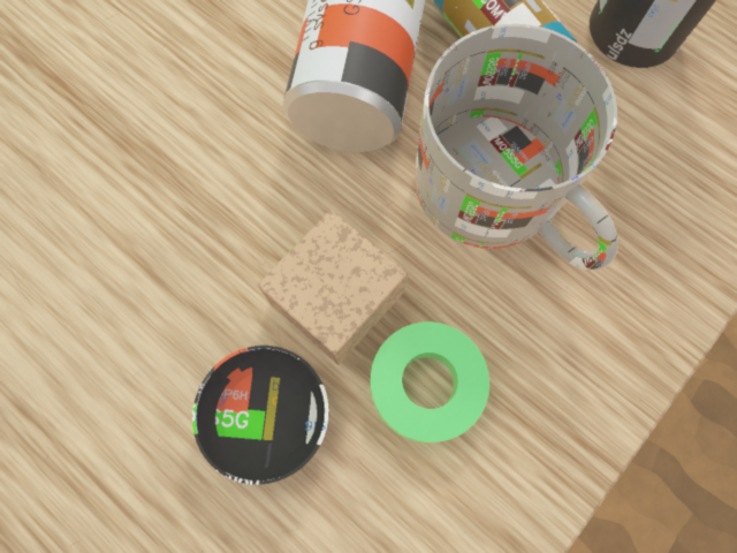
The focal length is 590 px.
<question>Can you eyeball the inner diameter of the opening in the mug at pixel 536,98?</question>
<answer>3.8 inches.</answer>
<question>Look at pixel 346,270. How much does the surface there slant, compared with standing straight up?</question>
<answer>90°.</answer>
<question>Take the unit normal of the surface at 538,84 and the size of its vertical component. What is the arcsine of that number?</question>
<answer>1°.</answer>
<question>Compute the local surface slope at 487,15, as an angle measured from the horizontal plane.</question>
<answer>44°.</answer>
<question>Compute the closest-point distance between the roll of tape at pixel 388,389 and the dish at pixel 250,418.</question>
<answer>1.0 inches.</answer>
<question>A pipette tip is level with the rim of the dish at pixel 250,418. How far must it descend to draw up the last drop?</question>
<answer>0.9 inches.</answer>
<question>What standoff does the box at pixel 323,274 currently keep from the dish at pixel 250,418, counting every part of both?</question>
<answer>0.5 inches.</answer>
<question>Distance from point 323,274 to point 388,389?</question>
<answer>3.0 inches.</answer>
